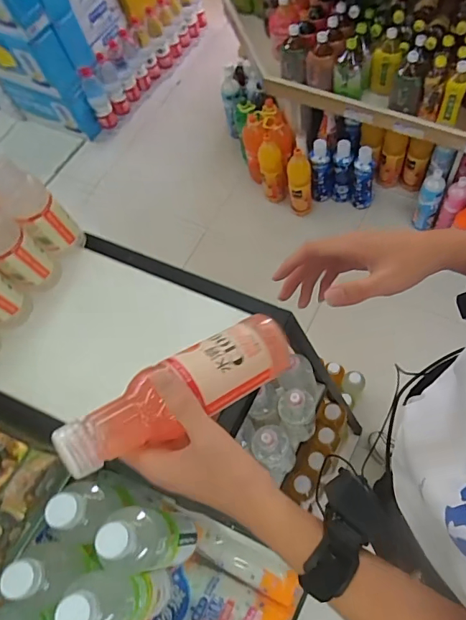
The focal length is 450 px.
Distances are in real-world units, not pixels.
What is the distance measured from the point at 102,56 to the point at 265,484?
2.354 metres

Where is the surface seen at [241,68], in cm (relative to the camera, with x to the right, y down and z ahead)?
(8.0, -104.9, 206.3)

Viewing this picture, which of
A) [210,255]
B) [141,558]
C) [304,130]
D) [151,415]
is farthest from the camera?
[210,255]

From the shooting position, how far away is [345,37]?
4.580 feet

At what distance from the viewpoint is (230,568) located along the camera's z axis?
77.8 cm

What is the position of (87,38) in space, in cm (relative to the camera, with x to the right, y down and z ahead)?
(-58.3, -117.2, 218.8)

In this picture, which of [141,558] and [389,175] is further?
[389,175]

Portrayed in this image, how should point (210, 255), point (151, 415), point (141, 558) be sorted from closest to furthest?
1. point (151, 415)
2. point (141, 558)
3. point (210, 255)

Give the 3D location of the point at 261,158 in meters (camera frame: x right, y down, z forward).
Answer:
(0.141, -0.562, 1.730)

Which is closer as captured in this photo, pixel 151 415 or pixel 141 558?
pixel 151 415

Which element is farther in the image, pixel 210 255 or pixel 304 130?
pixel 210 255

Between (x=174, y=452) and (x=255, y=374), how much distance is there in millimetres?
95

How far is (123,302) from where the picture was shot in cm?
76.6

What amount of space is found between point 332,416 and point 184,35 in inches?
86.95

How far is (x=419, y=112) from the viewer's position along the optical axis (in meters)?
1.370

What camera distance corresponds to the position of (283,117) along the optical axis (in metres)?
1.727

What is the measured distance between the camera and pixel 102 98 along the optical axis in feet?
7.528

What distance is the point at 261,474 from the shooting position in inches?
13.47

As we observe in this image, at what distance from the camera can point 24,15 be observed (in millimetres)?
2011

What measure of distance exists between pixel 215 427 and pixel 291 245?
167.1 cm

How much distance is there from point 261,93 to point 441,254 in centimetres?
166.5

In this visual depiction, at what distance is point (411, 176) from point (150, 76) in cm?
140.9

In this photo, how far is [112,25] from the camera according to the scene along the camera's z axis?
2248 mm
